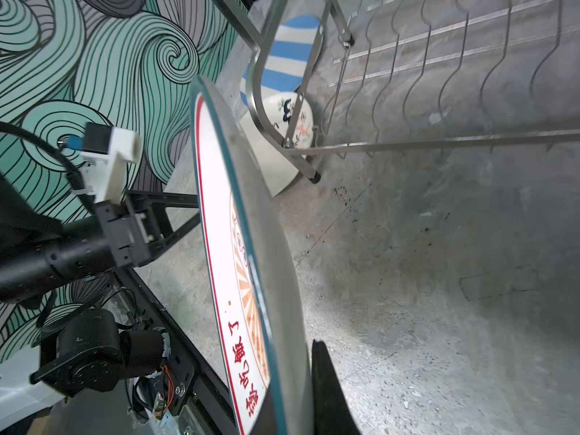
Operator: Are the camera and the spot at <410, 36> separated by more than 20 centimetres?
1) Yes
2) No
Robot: 1
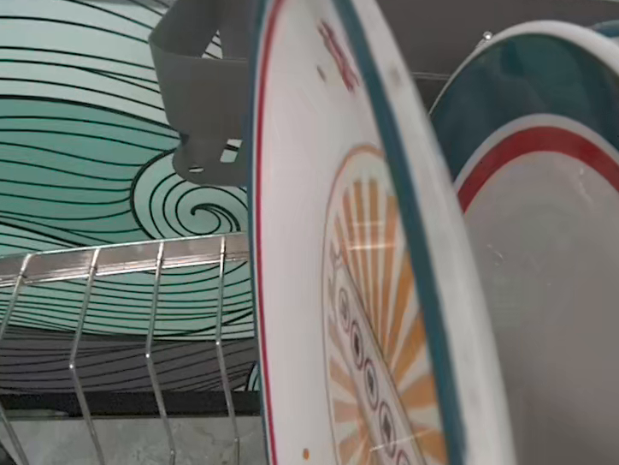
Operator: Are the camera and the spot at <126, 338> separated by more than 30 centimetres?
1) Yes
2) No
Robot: 1
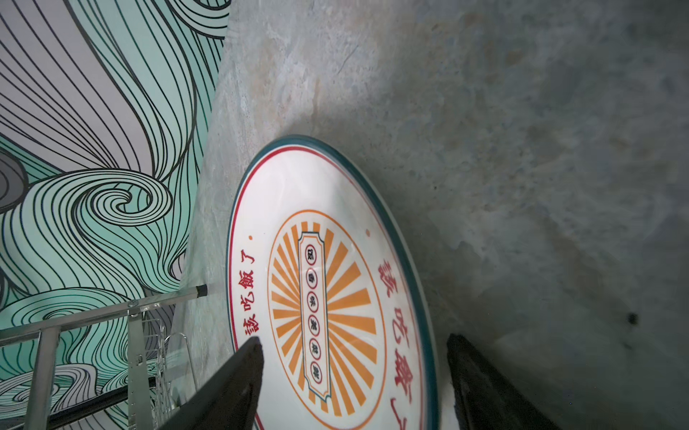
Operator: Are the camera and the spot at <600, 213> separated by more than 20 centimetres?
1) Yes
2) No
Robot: 2
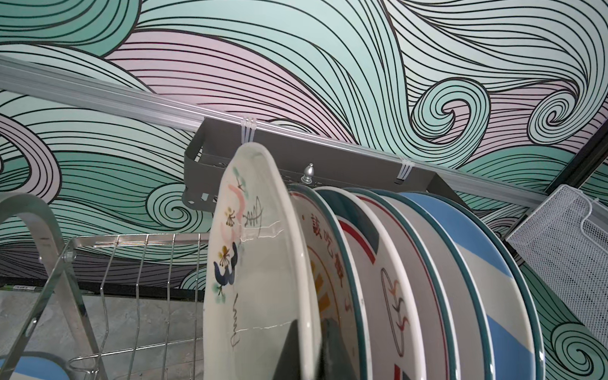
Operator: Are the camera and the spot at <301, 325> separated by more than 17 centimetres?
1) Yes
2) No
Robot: 2
